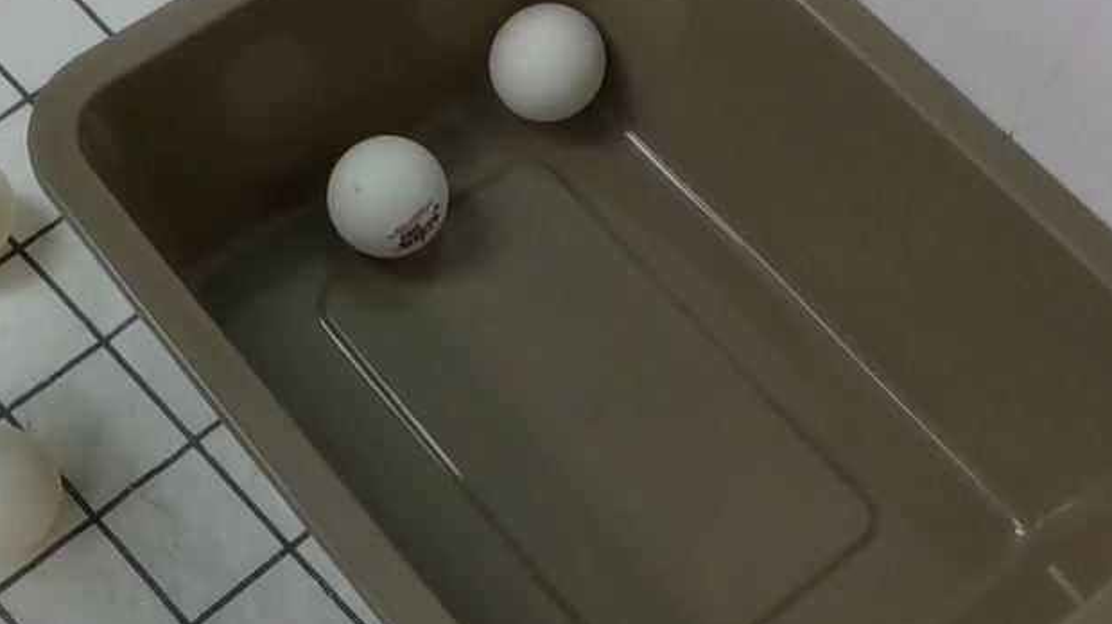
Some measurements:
width of the ball near 546,65: 4.0 cm
the ball near 546,65 depth (from camera): 55.4 cm
